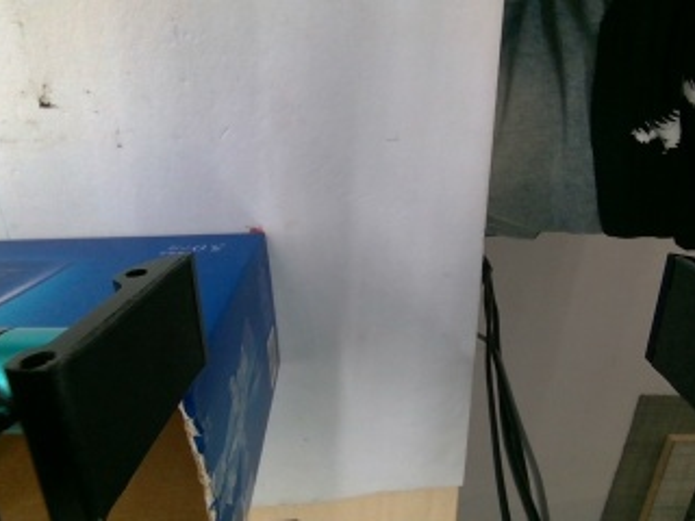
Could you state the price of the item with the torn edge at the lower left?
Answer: The price cannot be determined from the photograph.
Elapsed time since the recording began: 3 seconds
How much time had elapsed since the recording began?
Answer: 3 seconds
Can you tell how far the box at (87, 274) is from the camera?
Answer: Approximately 9.6 inches.
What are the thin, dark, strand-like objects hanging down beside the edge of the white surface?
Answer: They appear to be black cables.
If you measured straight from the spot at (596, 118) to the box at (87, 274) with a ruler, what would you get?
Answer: Approximately 14.8 inches.
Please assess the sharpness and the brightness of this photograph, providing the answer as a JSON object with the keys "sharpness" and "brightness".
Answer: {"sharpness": "slightly soft", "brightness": "moderate"}
